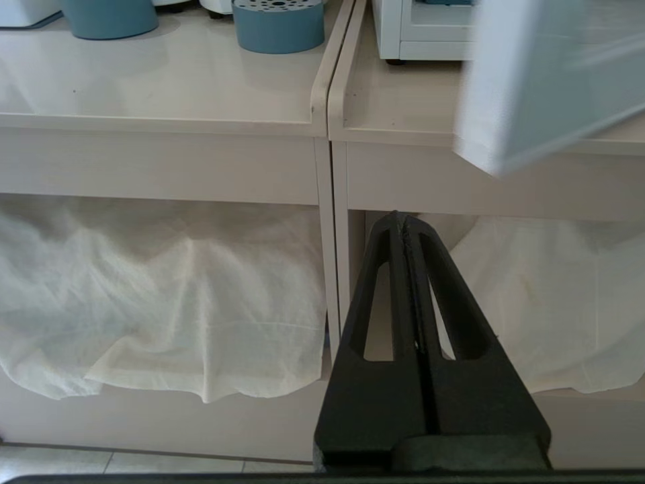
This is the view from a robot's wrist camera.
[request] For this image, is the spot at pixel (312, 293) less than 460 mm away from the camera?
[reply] No.
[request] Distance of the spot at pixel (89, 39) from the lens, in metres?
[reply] 0.63 m.
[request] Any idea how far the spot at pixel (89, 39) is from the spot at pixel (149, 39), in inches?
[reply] 3 in.
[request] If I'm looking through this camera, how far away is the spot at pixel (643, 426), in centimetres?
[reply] 75 cm.
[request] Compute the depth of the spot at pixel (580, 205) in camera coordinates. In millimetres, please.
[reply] 437 mm.
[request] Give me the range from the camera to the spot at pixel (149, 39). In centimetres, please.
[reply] 62 cm.
